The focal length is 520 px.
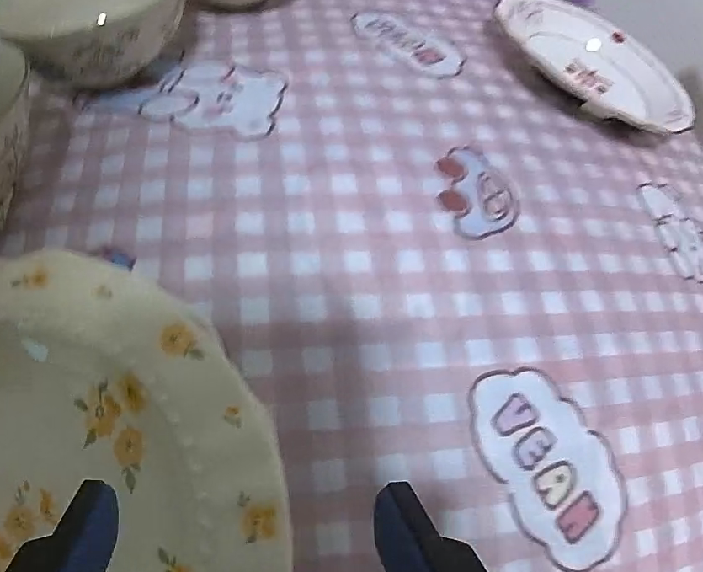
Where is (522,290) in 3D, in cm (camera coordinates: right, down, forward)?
(8.4, 0.0, 24.6)

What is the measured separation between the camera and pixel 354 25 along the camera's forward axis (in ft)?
1.19

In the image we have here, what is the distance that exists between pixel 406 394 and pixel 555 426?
7.0 cm

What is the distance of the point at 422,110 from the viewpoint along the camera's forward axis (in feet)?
1.02

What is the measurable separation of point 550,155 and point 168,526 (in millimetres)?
295

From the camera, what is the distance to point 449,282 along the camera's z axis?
24.1 centimetres

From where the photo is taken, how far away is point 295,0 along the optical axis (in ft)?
1.24

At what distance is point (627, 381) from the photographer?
229 millimetres

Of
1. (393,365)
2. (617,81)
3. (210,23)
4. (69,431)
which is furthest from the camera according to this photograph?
(617,81)

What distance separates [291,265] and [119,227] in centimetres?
8.6

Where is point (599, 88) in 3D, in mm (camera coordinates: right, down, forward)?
(206, -163, 367)

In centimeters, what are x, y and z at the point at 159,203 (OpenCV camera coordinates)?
(-9.3, -4.3, 24.2)

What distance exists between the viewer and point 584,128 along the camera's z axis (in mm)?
335

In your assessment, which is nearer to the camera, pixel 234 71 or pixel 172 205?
pixel 172 205

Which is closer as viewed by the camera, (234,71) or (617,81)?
(234,71)

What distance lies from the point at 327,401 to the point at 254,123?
0.546 feet

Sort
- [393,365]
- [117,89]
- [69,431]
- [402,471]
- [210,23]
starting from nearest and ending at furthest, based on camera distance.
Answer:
[69,431]
[402,471]
[393,365]
[117,89]
[210,23]

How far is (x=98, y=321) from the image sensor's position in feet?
0.53

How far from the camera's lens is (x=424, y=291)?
0.775 ft

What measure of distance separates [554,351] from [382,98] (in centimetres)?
18.2

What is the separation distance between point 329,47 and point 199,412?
0.28 meters

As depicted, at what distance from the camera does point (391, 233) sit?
0.25 m

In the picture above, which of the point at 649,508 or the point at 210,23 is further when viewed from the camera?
the point at 210,23
